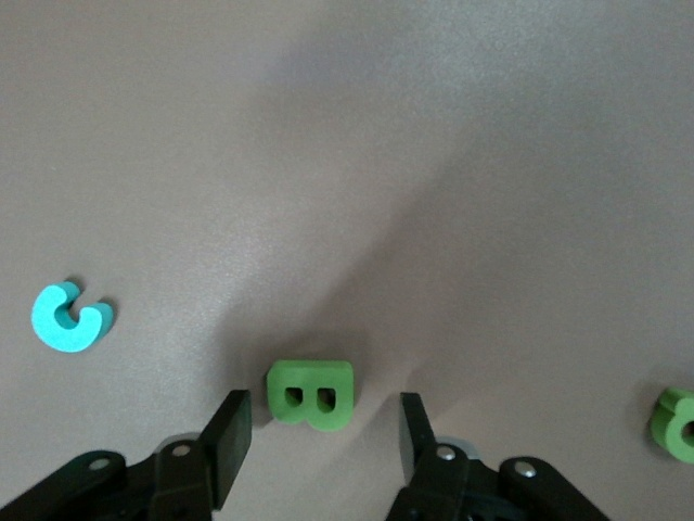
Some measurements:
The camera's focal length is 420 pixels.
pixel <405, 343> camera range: 159 mm
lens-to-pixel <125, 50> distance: 145 mm
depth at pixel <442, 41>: 145 mm
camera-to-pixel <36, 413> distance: 162 mm
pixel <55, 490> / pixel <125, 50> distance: 136 mm
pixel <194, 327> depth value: 158 mm
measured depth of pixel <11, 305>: 157 mm
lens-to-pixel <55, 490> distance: 95 mm
